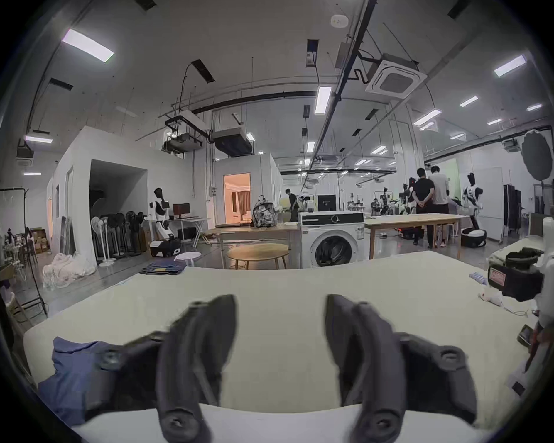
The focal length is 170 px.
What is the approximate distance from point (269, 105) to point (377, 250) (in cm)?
655.2

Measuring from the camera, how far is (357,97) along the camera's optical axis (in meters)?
4.911

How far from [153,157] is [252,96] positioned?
11.433 ft

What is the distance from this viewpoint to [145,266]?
2584mm

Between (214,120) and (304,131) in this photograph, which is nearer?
(214,120)

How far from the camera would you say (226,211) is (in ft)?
21.963

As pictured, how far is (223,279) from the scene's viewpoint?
32.44 inches

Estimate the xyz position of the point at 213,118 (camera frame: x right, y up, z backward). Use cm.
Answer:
(-253.7, 410.4, -552.7)

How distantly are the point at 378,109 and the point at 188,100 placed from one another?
7.828 m

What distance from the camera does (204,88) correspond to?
159.85 inches

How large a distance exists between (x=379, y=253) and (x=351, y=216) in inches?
82.32

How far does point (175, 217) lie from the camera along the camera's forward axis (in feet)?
16.237

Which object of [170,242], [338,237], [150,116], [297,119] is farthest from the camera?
[297,119]

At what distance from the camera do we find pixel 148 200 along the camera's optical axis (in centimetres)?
393.4

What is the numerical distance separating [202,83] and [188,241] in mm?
5280

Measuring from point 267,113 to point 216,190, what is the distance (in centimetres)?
413.1

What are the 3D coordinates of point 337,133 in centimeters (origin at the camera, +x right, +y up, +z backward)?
(352.7, 515.0, -850.3)

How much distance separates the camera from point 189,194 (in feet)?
19.304

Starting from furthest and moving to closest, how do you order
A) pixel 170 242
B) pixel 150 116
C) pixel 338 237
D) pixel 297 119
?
pixel 297 119 → pixel 150 116 → pixel 170 242 → pixel 338 237

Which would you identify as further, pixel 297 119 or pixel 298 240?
pixel 297 119

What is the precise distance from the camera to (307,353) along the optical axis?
332 mm

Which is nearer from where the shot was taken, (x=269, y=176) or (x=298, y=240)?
(x=298, y=240)

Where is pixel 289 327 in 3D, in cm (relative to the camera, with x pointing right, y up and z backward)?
(3.8, -32.4, -44.5)
